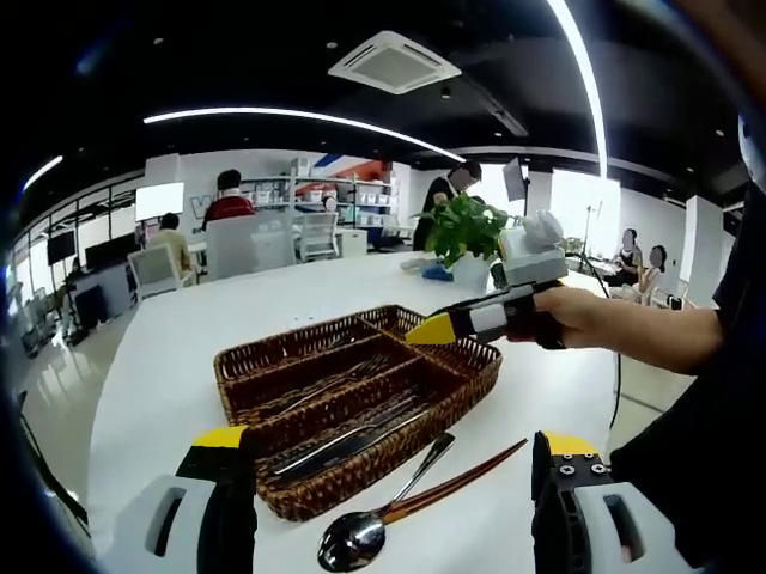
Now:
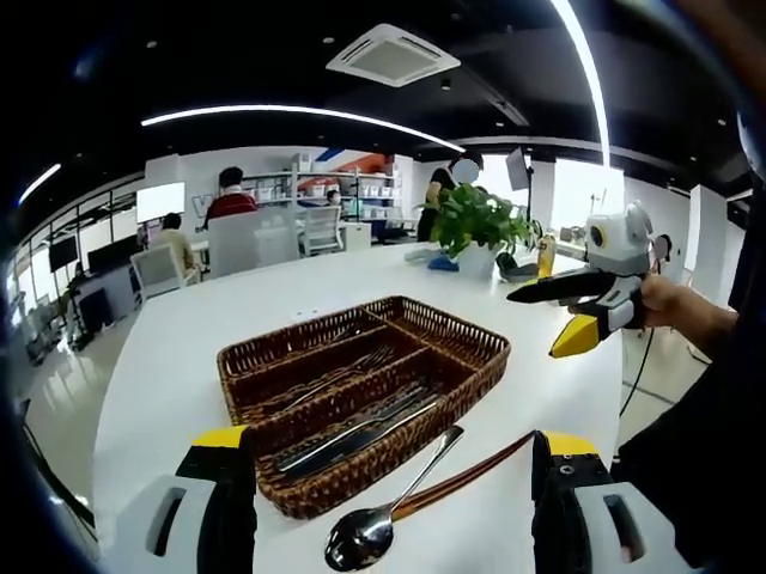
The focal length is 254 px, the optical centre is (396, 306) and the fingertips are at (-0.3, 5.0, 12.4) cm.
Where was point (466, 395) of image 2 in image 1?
[457, 403]
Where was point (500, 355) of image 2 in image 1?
[492, 365]
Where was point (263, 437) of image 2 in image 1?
[261, 439]
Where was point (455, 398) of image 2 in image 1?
[447, 407]
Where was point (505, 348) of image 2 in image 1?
[497, 358]
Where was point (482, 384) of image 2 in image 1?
[474, 393]
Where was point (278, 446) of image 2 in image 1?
[273, 450]
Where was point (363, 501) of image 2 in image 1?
[356, 504]
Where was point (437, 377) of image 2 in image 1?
[431, 385]
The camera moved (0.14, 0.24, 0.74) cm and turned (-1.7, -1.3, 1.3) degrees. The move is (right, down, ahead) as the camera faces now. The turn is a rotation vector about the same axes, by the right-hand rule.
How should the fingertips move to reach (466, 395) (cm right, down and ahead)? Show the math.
In image 1: (457, 403)
Lens distortion: small
Corrected for the turn = (457, 403) rotated by (1.7, 1.3, -1.3) degrees = (465, 394)
Shift in x = 465 - 466 = -1 px, too small to triangulate
Estimated depth ≈ 27.4 cm
Right of the camera ≈ 8.1 cm
Down from the camera ≈ 10.3 cm
Offset = (right, down, depth) - fingertips = (8.1, 10.3, 27.4) - (-0.3, 5.0, 12.4) = (8.4, 5.3, 15.0) cm
Between the fingers? no
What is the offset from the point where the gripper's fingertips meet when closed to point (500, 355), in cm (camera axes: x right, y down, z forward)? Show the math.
In image 1: (492, 365)
Lens distortion: small
Corrected for the turn = (492, 365) rotated by (1.7, 1.3, -1.3) degrees = (499, 355)
Shift in x = 499 - 500 = -1 px, too small to triangulate
Estimated depth ≈ 32.0 cm
Right of the camera ≈ 14.3 cm
Down from the camera ≈ 6.7 cm
Offset = (right, down, depth) - fingertips = (14.3, 6.7, 32.0) - (-0.3, 5.0, 12.4) = (14.6, 1.7, 19.6) cm
Between the fingers? no
